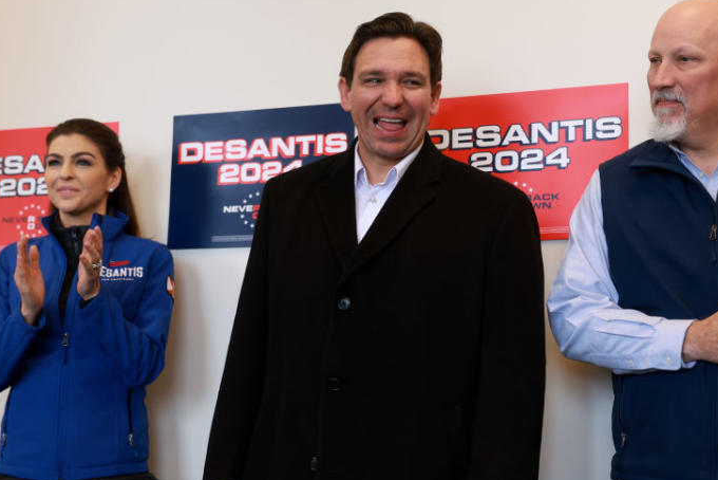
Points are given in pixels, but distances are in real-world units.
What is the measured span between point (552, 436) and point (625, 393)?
0.51 m

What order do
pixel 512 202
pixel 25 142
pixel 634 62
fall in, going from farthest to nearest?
1. pixel 25 142
2. pixel 634 62
3. pixel 512 202

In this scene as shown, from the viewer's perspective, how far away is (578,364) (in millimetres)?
2607

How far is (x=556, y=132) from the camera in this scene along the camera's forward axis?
8.93 ft

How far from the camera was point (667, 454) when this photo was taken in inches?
78.1

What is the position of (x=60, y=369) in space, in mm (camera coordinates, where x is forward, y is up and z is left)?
(2617, -366, 843)

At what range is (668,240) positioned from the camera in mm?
2121

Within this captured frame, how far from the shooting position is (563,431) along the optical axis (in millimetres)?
2588

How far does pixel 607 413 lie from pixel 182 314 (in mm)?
1392

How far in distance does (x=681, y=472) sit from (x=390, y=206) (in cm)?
86

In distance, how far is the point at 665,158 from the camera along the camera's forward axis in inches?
86.7

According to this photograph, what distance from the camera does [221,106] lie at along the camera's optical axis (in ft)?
10.3

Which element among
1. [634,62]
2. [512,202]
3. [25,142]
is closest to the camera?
[512,202]

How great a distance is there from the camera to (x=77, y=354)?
8.62ft

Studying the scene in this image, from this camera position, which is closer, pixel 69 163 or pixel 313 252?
pixel 313 252

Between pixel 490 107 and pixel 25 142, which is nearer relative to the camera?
pixel 490 107

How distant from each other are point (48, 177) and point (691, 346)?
1.96 metres

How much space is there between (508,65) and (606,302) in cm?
94

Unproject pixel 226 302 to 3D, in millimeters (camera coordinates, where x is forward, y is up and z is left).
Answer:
(3033, -206, 433)

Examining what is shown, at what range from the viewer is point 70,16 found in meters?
3.39

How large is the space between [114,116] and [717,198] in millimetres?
2065

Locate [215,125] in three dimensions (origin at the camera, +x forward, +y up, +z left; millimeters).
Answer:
(3131, 385, 481)

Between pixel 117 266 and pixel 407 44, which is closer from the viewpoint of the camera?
pixel 407 44
